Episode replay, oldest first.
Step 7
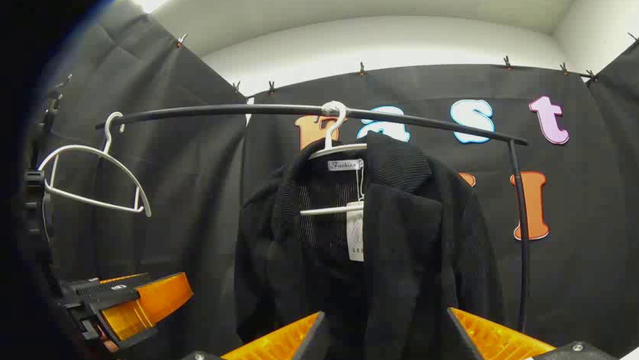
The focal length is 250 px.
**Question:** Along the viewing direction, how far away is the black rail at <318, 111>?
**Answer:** It's 41.4 centimeters away.

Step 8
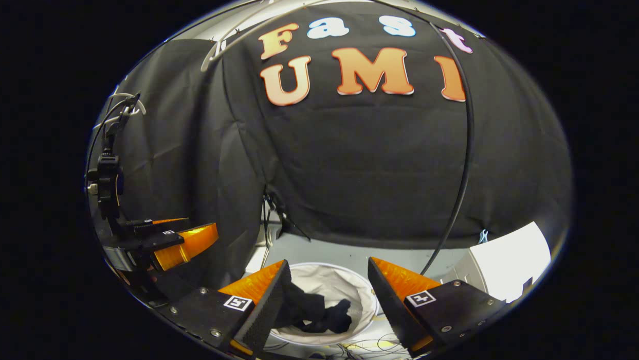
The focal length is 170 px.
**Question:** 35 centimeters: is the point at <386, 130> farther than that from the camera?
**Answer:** Yes

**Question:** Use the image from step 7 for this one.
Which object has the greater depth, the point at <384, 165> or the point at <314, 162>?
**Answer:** I think the point at <314, 162>.

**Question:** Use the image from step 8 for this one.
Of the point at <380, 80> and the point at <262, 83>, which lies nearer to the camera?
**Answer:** The point at <380, 80>, it seems.

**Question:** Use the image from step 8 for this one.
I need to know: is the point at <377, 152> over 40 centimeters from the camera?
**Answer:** Yes

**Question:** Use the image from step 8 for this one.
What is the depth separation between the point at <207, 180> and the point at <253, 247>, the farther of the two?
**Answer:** It's 17.9 centimeters farther away.

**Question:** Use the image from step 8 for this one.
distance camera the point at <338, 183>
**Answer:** 90.4 centimeters from the camera.

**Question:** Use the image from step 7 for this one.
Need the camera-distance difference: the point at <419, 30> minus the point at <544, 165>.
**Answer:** 58.0 centimeters.

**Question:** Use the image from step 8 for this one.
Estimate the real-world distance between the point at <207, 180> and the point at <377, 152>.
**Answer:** My estimate is 98.2 centimeters.

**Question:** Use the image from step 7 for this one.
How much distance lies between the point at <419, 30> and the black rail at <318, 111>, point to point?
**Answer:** Around 150.3 centimeters.

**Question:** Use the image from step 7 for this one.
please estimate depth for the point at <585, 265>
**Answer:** Maybe 50.4 centimeters.

